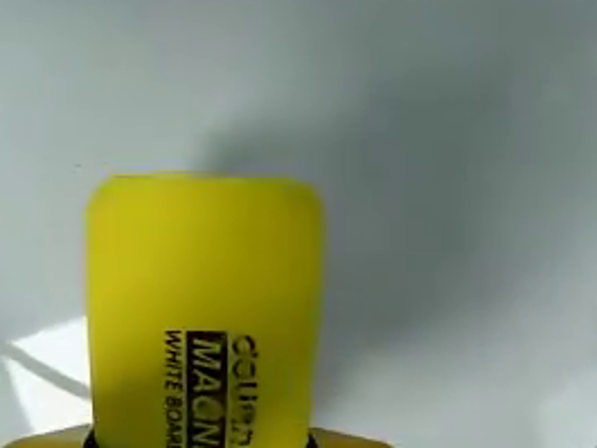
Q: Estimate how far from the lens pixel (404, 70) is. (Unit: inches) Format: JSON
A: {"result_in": 7.2}
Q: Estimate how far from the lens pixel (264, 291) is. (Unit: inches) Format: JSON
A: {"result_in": 3.9}
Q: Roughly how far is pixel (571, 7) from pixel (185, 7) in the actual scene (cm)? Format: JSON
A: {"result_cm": 19.4}
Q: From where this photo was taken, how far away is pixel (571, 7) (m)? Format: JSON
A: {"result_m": 0.200}
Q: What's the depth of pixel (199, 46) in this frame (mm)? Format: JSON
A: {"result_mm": 172}
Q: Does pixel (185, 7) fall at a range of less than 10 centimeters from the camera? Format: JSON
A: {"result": false}
